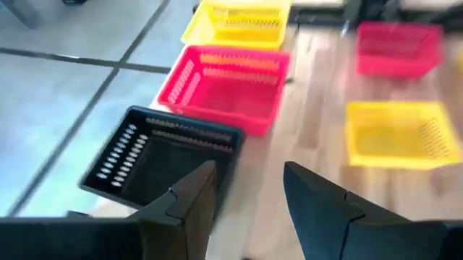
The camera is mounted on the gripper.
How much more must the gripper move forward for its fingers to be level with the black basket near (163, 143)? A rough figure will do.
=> About 20 cm along the axis.
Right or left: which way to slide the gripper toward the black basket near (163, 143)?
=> From what I can see, left.
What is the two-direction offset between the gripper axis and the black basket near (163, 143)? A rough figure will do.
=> You'd move 11 cm to the left and 7 cm down.
